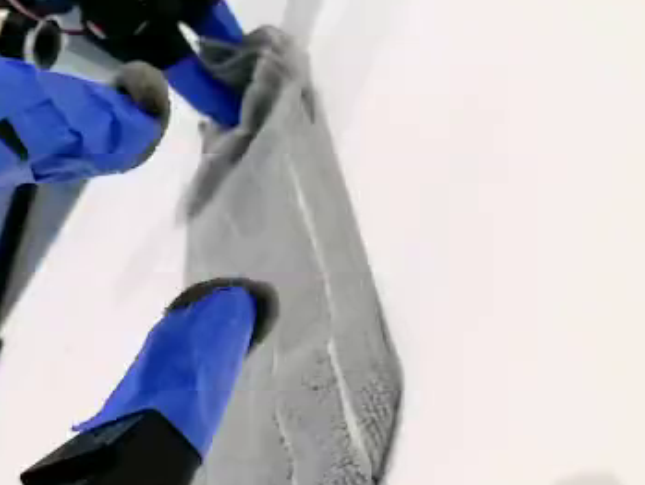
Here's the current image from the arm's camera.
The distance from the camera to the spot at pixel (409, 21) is 33 cm.
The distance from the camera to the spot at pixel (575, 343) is 20 cm.
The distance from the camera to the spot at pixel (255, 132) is 42 cm.
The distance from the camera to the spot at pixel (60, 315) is 66 cm.
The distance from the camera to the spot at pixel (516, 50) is 26 cm.
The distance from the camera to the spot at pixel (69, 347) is 60 cm.
